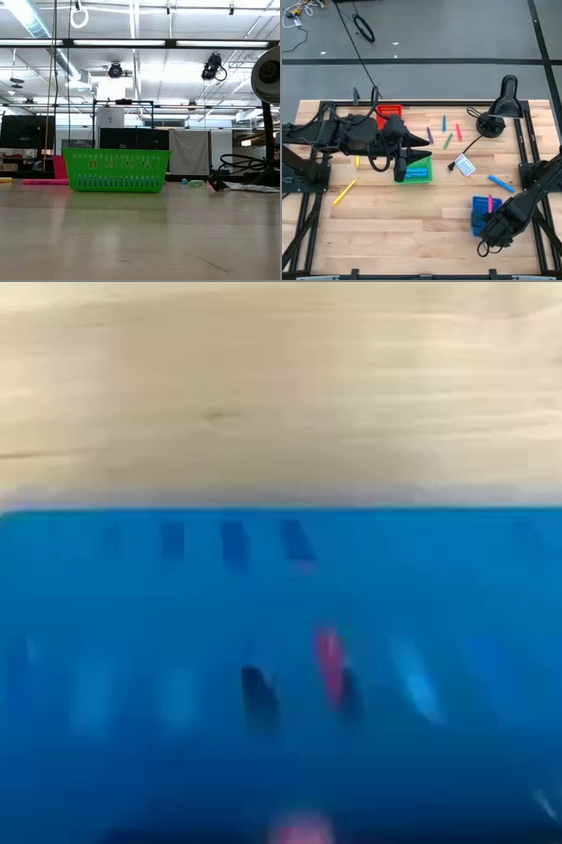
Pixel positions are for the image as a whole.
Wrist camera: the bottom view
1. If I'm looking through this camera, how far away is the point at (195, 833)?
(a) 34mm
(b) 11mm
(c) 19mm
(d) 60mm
d
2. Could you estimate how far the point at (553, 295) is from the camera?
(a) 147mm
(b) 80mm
a
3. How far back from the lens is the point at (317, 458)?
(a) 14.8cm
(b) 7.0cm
a
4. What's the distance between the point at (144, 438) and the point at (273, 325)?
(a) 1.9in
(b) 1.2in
b
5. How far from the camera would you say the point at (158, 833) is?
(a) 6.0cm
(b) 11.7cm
a
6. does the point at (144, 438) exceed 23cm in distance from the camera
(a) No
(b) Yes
a
